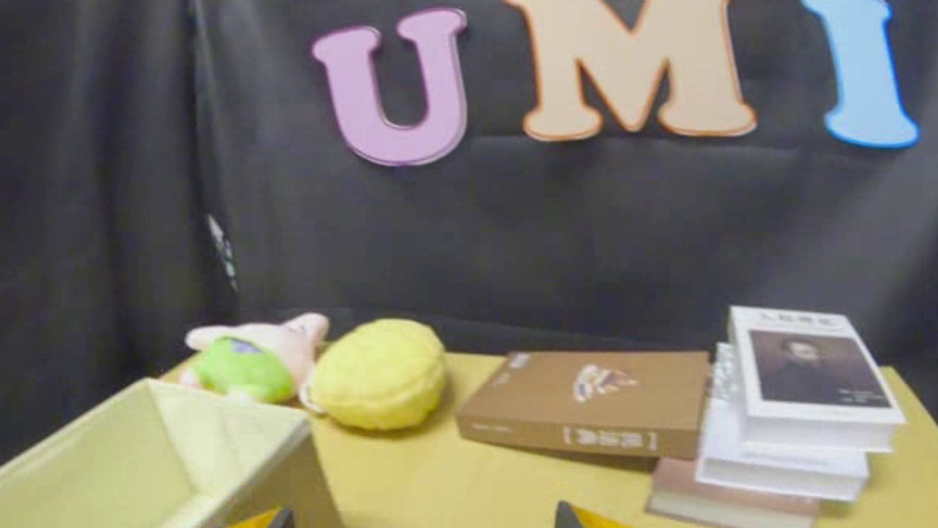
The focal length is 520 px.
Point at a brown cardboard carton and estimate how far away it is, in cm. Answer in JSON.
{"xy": [568, 400], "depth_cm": 52.0}
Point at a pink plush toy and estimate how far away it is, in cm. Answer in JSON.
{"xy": [259, 355], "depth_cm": 63.8}
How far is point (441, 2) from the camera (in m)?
0.730
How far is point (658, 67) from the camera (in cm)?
63.8
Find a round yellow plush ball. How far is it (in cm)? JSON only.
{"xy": [377, 379], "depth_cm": 56.0}
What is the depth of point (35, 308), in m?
0.697
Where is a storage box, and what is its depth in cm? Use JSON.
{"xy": [173, 459], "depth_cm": 45.0}
